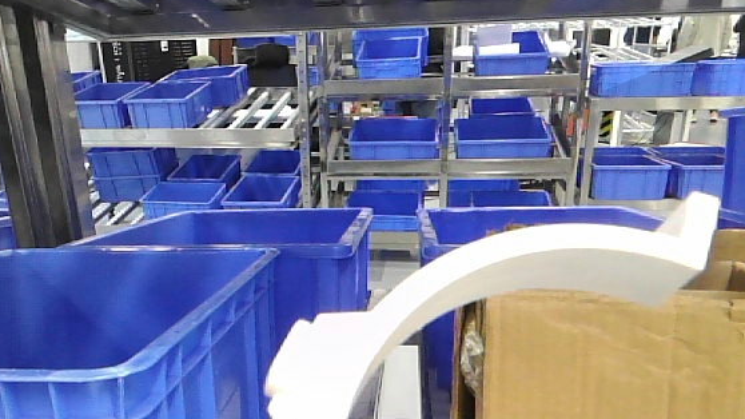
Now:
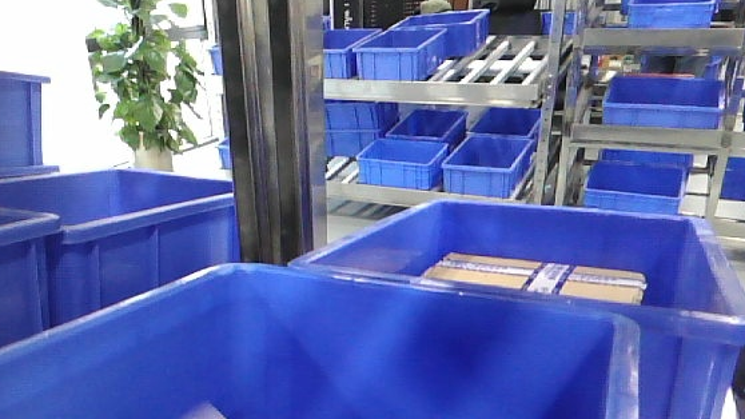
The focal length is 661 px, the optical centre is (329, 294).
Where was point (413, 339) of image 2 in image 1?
[151, 284]
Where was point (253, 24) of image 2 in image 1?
[11, 76]
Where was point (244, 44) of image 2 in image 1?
[6, 92]
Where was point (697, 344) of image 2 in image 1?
[324, 263]
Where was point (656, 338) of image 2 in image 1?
[300, 263]
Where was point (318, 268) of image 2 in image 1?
[80, 247]
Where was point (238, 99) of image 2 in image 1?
[5, 137]
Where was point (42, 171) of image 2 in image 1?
out of view
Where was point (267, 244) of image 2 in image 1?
hidden
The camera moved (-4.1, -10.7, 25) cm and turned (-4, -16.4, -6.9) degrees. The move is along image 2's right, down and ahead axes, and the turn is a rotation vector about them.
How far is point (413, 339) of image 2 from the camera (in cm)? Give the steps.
Match in image 1: (151, 284)
Lens distortion: small
With the camera's turn undone = (151, 284) rotated by (4, 16.4, 6.9) degrees = (349, 229)
Shift in y = 229 − 339 = -110 px
Pixels from centre = 229 − 294 = -65 px
Depth = (focal length × move down − pixels from centre × move ahead) / shift = (661 × (-10.7) − (-65) × 25) / (-110) = (-7072.7 − (-1625)) / (-110) = -5447.7 / (-110) = 49.5 cm
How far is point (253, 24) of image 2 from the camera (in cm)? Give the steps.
Match in image 1: (11, 76)
Lens distortion: small
With the camera's turn undone = (11, 76) rotated by (4, 16.4, 6.9) degrees = (244, 20)
Shift in x = 244 − 253 = -9 px, too small to triangulate
Estimated depth ≈ 76.5 cm
